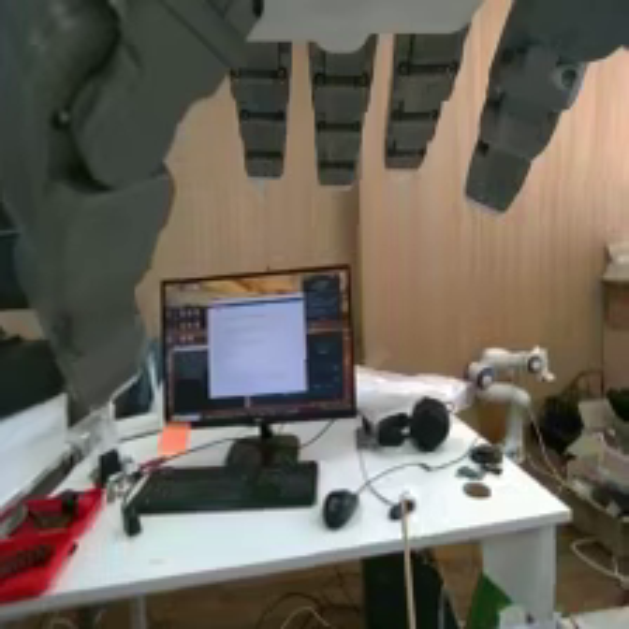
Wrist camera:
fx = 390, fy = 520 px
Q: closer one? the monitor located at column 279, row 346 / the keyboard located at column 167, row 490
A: The keyboard.
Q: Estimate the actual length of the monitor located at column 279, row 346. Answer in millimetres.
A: 525 mm.
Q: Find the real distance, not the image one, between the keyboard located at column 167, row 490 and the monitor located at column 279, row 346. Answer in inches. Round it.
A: 15 in.
